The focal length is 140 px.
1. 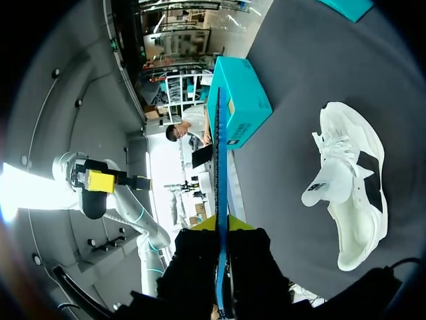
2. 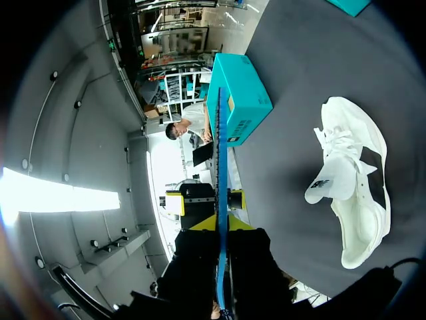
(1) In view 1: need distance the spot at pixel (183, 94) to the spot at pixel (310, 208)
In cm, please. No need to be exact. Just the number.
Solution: 414
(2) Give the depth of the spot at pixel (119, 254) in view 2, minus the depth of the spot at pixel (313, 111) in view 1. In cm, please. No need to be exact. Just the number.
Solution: 166
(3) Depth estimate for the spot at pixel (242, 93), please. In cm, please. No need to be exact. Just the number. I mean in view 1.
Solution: 41
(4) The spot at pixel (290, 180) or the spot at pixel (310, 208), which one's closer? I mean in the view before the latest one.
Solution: spot at pixel (310, 208)
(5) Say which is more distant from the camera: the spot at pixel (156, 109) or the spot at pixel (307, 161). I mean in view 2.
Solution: spot at pixel (156, 109)
